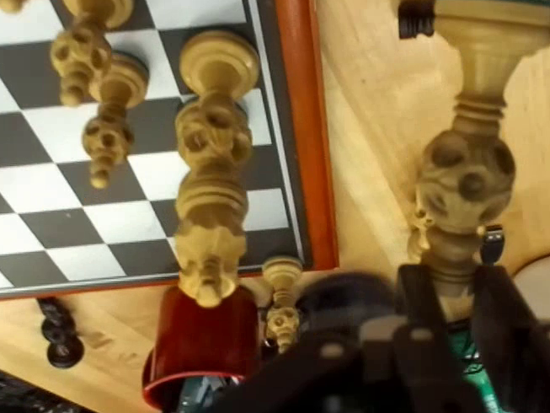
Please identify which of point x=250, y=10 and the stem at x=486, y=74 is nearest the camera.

The stem at x=486, y=74

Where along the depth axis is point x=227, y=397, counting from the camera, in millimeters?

103 mm

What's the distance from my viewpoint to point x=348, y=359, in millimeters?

112 mm

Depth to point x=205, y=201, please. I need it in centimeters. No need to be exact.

23 cm

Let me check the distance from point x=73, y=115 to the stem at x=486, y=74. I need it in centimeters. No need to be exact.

24 cm

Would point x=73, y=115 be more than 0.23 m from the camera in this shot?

Yes

